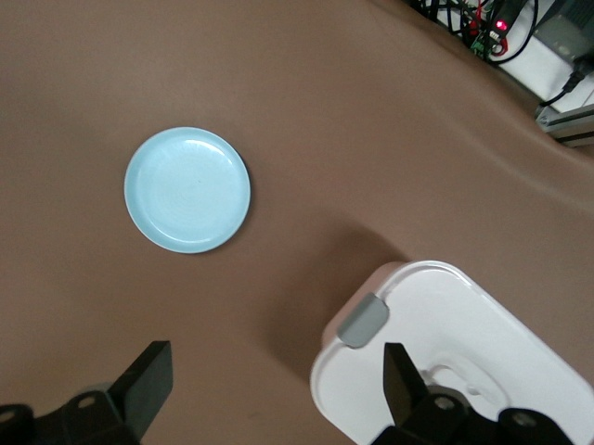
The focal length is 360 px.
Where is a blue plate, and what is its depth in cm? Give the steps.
Position in the image: (187, 184)
Opposite edges: (124, 190), (250, 190)
Apparent size = 250 - 124 = 126 px
True size ~ 18.6 cm
Distance = focal length * true size / apparent size = 360 * 18.6 / 126 = 53.1 cm
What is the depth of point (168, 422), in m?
0.582
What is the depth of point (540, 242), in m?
0.568
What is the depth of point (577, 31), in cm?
52.4
